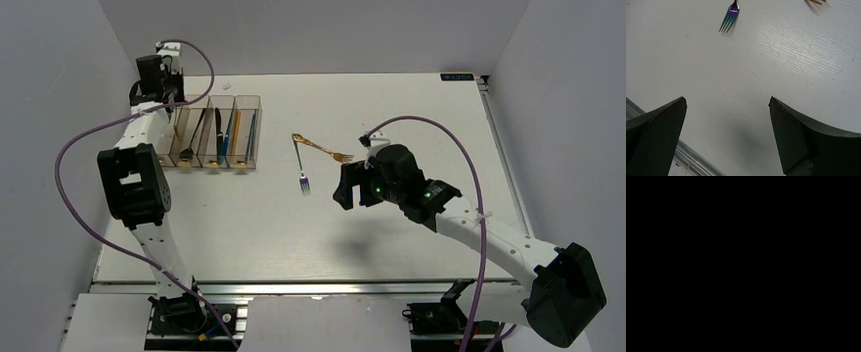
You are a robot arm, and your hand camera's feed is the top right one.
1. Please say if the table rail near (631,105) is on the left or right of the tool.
Left
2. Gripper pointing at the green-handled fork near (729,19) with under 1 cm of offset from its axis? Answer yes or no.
No
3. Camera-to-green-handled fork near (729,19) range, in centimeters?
29 cm
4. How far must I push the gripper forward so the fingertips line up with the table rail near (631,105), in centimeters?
12 cm
